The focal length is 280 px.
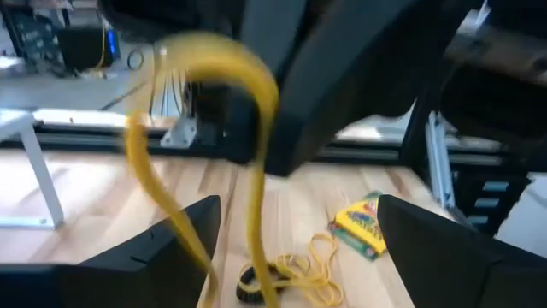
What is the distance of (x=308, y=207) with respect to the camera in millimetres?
386

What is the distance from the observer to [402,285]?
28.5 cm

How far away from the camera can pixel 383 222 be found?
0.103m

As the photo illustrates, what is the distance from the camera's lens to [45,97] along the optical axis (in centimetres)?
279.0

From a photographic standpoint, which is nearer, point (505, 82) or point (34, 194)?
point (505, 82)

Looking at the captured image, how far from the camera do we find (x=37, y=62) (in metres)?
3.695

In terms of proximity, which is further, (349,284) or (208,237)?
(349,284)

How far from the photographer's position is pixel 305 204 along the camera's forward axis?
1.277 feet

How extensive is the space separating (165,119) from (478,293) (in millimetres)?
588

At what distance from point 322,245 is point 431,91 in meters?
0.303

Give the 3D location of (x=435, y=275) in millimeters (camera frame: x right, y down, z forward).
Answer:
(44, 32, 75)

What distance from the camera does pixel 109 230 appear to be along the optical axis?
322 mm

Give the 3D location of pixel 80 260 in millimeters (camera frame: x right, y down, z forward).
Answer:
(-202, 107, 283)

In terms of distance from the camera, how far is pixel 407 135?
485mm

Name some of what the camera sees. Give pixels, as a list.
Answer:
- yellow rubber band [256,204]

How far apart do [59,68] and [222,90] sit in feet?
14.538

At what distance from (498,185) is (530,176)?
59 millimetres

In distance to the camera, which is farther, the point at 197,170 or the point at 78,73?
the point at 78,73
